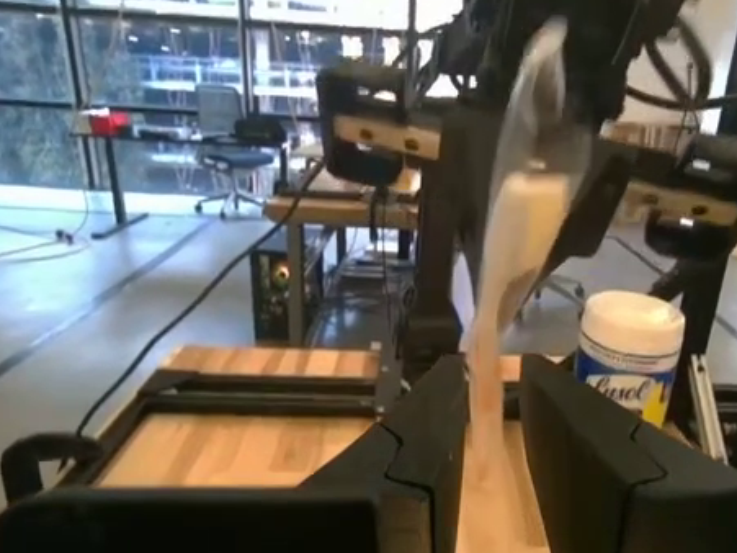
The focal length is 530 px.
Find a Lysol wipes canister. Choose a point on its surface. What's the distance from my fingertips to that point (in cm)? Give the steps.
Where the fingertips would meet: pixel (497, 369), depth ≈ 11.0 cm
Lysol wipes canister: pixel (631, 336), depth ≈ 54.7 cm
Ahead = object depth - fingertip depth = 54.7 - 11.0 = 43.7 cm
Right of the fingertips ≈ 18.0 cm
Down from the fingertips ≈ 4.3 cm
Straight-line distance = sqrt(ahead^2 + right^2 + down^2) = sqrt(43.7^2 + 18.0^2 + 4.3^2) = 47.5 cm
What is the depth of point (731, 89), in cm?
60.9
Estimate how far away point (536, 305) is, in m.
3.390
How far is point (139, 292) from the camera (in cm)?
326.2
